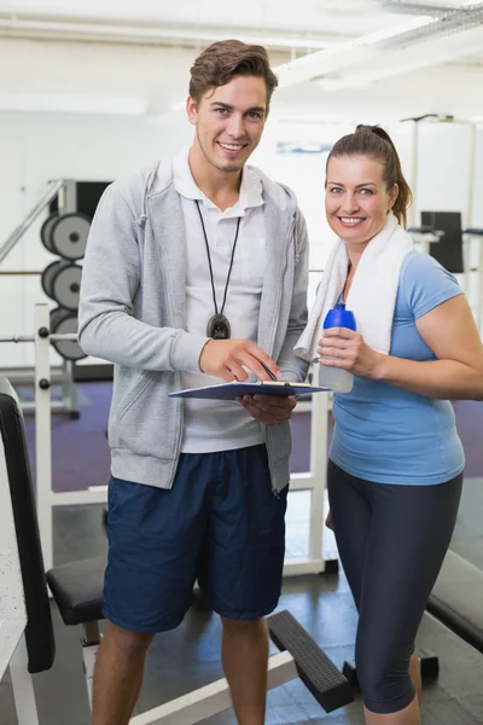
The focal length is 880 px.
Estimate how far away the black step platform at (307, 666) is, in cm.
234.0
